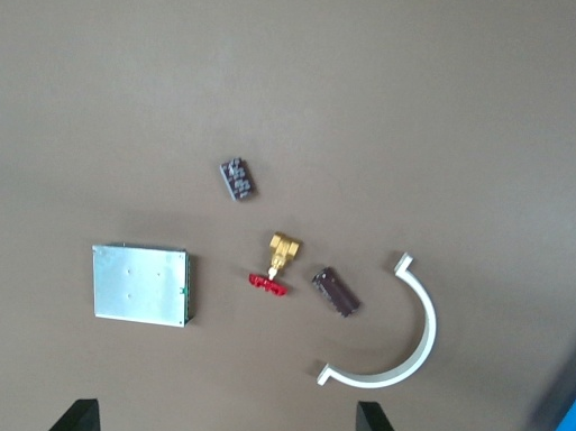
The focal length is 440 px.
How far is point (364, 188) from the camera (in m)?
0.53
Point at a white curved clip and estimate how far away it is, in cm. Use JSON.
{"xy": [398, 374], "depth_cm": 54.4}
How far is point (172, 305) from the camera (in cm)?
56.6
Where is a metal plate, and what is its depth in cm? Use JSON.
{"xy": [140, 281], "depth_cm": 56.8}
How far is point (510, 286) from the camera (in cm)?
52.0
